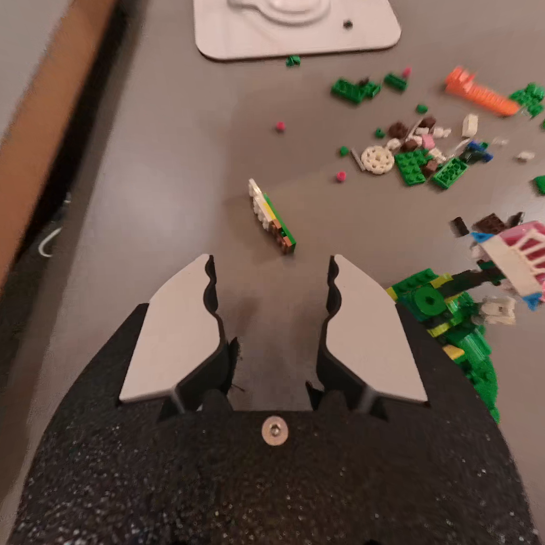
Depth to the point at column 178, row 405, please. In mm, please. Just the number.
63
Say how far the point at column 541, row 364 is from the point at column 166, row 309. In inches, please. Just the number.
9.5
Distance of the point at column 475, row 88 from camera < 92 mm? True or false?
false
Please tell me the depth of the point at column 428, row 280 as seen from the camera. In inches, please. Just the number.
6.4
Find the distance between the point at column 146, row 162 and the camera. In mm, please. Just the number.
203
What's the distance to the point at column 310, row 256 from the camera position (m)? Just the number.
0.179
